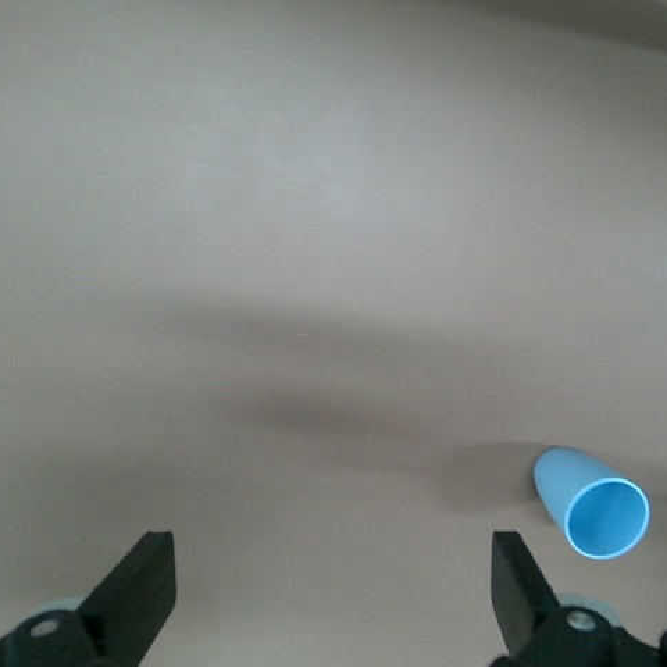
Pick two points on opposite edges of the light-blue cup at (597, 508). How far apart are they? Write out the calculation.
Physical size ≈ 12.2 cm
Opposite edges: (542, 453), (634, 546)
Size in pixels = √((634 - 542)² + (546 - 453)²) = 131 px
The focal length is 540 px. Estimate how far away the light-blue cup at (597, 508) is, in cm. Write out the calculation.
Depth = focal length · physical size / size in pixels = 540 · 12.2 / 131 = 50.3 cm
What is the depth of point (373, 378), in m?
0.54
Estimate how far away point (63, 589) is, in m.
0.56
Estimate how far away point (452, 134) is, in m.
0.49
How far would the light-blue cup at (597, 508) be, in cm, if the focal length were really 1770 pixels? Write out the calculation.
Depth = focal length · physical size / size in pixels = 1770 · 12.2 / 131 = 164.8 cm
